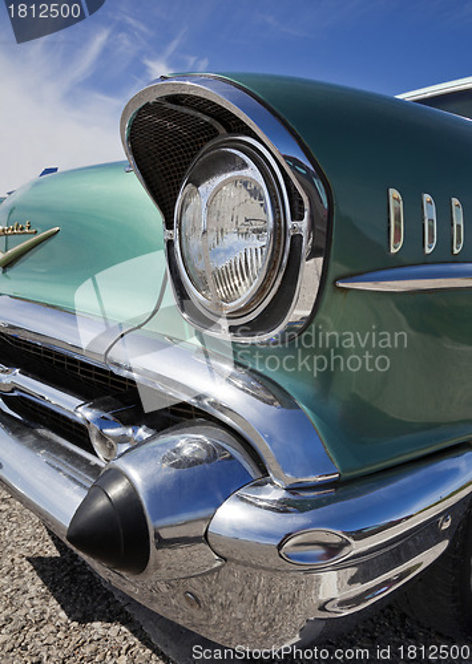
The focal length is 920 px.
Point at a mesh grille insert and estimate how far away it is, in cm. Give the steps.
Position in the image: (182, 145)
Edge pixels: (130, 129), (301, 197)
Apparent size = sqrt((301 - 130)**2 + (197 - 129)**2) = 184 px
Real size ~ 19.7 cm
Distance = focal length * real size / apparent size = 920 * 19.7 / 184 = 98.5 cm
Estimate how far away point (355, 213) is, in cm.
90.0
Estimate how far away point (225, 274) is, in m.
0.947
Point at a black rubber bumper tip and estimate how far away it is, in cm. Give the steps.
Position in the image: (112, 525)
Edge pixels: (101, 476), (122, 571)
Apparent size = sqrt((122 - 101)**2 + (571 - 476)**2) = 97 px
Real size ~ 9.5 cm
Distance = focal length * real size / apparent size = 920 * 9.5 / 97 = 90.1 cm
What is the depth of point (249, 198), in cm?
91.6
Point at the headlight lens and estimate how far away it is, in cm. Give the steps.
Position in the image: (229, 227)
Edge pixels: (228, 315), (230, 141)
Apparent size = sqrt((230 - 228)**2 + (315 - 141)**2) = 174 px
Real size ~ 17.7 cm
Distance = focal length * real size / apparent size = 920 * 17.7 / 174 = 93.6 cm
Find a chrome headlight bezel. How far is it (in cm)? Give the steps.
Position in the image: (208, 191)
Edge pixels: (233, 323), (236, 136)
Apparent size = sqrt((236 - 233)**2 + (323 - 136)**2) = 187 px
Real size ~ 18.7 cm
Distance = focal length * real size / apparent size = 920 * 18.7 / 187 = 92.0 cm
